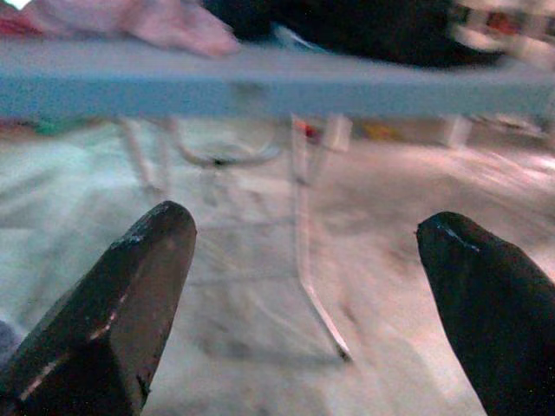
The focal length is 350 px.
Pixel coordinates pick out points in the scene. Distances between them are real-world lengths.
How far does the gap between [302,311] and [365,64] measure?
0.725m

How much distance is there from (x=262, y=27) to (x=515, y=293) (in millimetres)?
474

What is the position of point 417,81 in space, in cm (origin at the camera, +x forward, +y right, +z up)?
(37.5, 15.0, 13.4)

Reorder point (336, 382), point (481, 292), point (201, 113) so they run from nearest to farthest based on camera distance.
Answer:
point (481, 292)
point (201, 113)
point (336, 382)

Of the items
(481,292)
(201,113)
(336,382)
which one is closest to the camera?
(481,292)

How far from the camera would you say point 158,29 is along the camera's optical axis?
1.289 feet

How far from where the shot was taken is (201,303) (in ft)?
3.232

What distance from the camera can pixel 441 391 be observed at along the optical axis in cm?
81.2

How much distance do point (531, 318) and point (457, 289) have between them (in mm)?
21

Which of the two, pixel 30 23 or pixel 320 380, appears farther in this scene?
pixel 320 380

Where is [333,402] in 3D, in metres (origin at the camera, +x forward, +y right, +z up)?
(0.796, 0.125, -0.449)

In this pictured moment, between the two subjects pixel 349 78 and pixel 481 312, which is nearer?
pixel 481 312

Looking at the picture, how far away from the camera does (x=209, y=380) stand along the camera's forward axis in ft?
2.739

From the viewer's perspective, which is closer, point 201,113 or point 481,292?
point 481,292

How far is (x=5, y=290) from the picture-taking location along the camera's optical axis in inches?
39.05

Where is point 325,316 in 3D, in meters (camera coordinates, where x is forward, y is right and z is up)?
(0.882, 0.119, -0.281)

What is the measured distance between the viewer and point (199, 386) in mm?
825

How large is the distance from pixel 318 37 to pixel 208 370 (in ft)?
2.516

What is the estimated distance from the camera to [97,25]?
411 millimetres

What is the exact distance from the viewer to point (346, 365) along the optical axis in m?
0.858

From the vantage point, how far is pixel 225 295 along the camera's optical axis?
100.9 centimetres

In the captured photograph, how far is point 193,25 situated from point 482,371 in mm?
409
